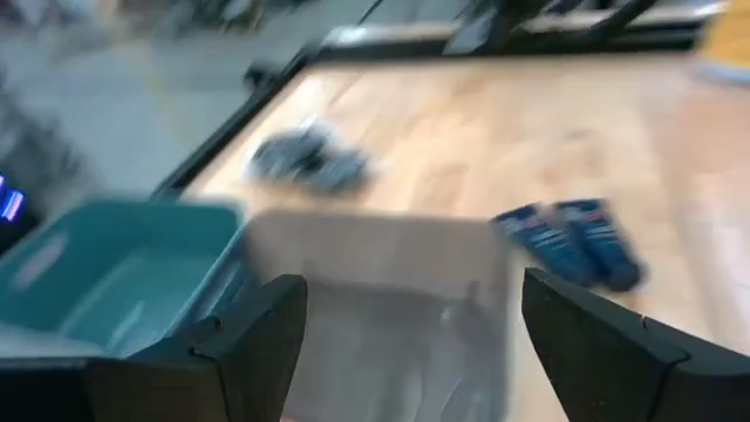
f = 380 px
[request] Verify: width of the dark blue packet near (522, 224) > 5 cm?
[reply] no
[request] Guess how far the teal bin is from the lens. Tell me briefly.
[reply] The teal bin sits 38.0 cm from the camera.
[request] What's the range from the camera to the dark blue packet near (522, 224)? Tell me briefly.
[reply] The dark blue packet near (522, 224) sits 33.7 cm from the camera.
